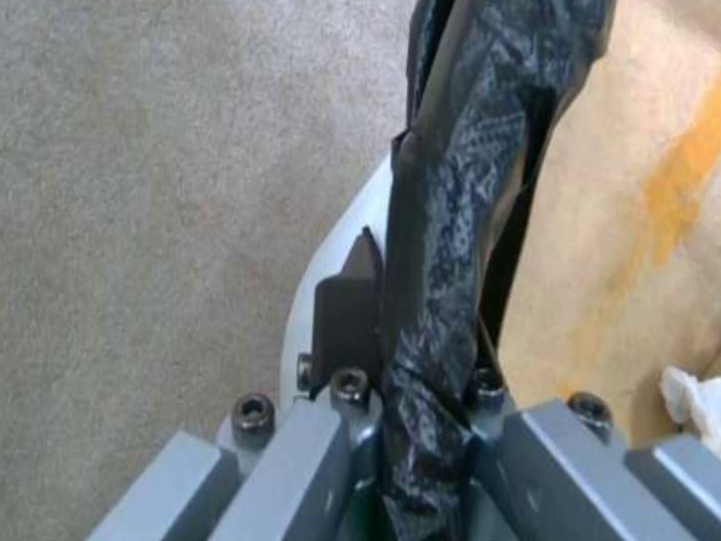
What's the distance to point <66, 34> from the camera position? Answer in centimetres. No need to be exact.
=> About 42 cm from the camera.
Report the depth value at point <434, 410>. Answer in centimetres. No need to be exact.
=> The depth is 9 cm.
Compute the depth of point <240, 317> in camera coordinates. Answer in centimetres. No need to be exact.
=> 43 cm from the camera.
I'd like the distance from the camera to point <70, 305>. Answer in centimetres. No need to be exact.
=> Depth: 37 cm.
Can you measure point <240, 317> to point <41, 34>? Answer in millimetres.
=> About 257 mm.
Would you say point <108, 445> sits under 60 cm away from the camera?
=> yes
